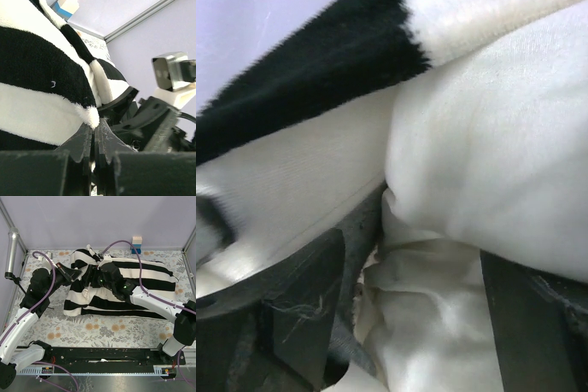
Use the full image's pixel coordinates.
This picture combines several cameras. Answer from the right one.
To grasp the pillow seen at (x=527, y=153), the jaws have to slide right.
